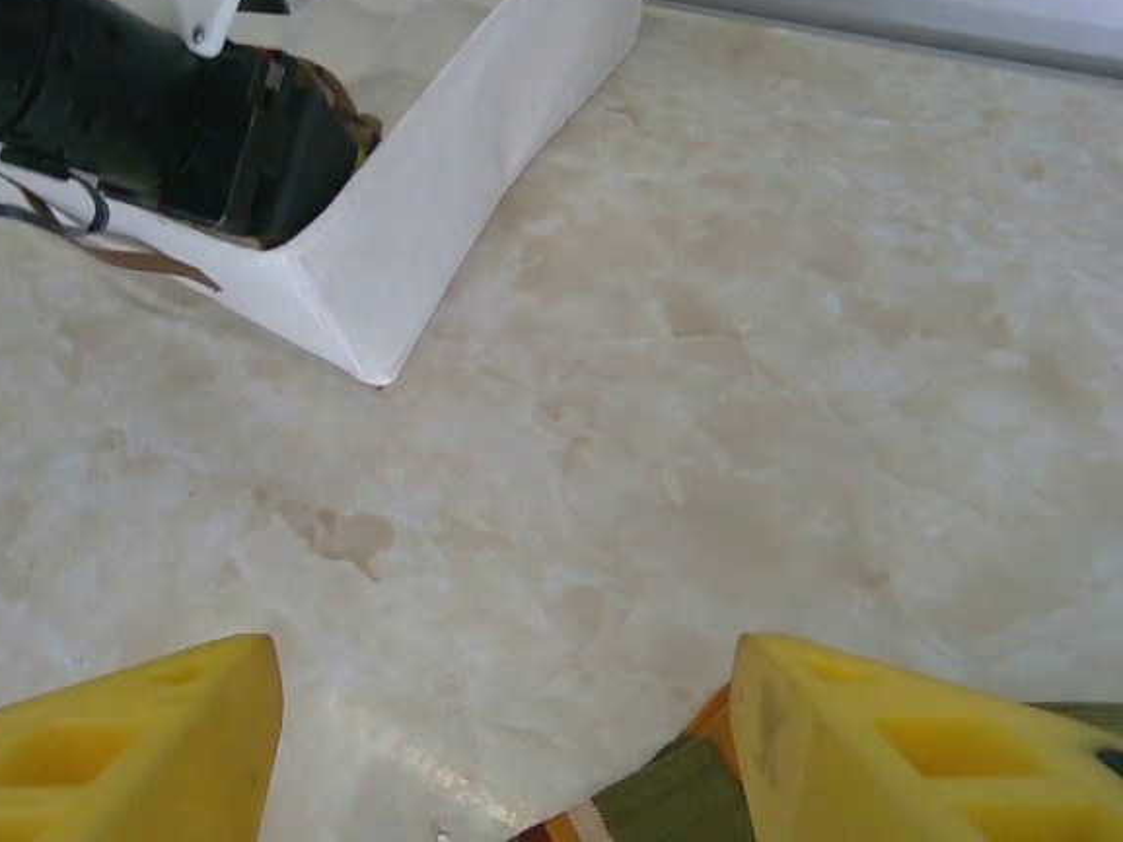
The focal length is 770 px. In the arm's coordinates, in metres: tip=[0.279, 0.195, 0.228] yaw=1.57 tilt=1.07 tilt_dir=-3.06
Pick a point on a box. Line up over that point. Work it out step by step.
Box: pixel (542, 16)
Going straight down, the gripper lands at: (592, 834)
Offset right in the image ≈ 0.005 m (measured in the arm's xy plane; from this camera angle, the point appears left of the landing spot)
Offset up in the image ≈ 0.361 m
Image right, in the arm's axes = (cos(yaw), sin(yaw)) = (cos(1.57), sin(1.57)) = (0.001, 1.000)
Image up, in the arm's axes = (-sin(yaw), cos(yaw)) = (-1.000, 0.001)
Move = offset right × image right + offset up × image up = 0.005 × (0.001, 1.000) + 0.361 × (-1.000, 0.001) = (-0.361, 0.005) m
Goal = tip + move = (0.279, 0.195) + (-0.361, 0.005) = (-0.082, 0.200) m
Length of the move = √((-0.361)² + 0.005²) = 0.361 m
Already lined up (within 0.02 m)? 0.361 ≥ 0.02, so no
